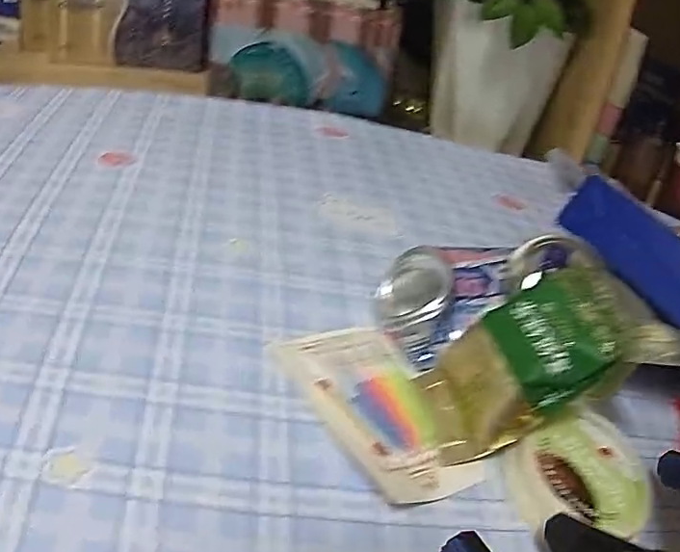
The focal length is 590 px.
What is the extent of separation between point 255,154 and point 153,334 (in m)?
0.25

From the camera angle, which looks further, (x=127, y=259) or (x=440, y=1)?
(x=440, y=1)

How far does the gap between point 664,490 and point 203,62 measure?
710 mm

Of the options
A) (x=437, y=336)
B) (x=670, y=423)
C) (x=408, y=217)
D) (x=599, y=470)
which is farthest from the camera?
(x=408, y=217)

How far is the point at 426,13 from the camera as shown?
0.81 m

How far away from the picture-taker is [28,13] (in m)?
0.71

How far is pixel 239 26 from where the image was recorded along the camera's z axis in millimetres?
589

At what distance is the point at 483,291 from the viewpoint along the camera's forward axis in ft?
1.07

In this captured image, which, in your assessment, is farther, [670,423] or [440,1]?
[440,1]

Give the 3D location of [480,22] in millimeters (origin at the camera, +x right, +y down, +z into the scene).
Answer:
(169, -284, 614)

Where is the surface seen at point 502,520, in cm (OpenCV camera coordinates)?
(7.8, 10.5, 24.6)

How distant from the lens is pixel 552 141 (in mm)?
720

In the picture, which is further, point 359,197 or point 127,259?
point 359,197

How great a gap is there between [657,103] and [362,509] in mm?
994

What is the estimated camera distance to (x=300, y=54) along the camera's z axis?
1.992ft

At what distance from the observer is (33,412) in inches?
8.79

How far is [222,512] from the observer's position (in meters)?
0.21

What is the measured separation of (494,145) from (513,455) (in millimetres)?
514

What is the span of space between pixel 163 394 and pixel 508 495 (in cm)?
16.8

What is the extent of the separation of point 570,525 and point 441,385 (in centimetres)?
9.8

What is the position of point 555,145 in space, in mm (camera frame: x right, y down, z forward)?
(280, -170, 716)

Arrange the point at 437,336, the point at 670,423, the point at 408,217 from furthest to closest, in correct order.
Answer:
the point at 408,217, the point at 670,423, the point at 437,336

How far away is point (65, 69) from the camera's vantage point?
2.302 ft
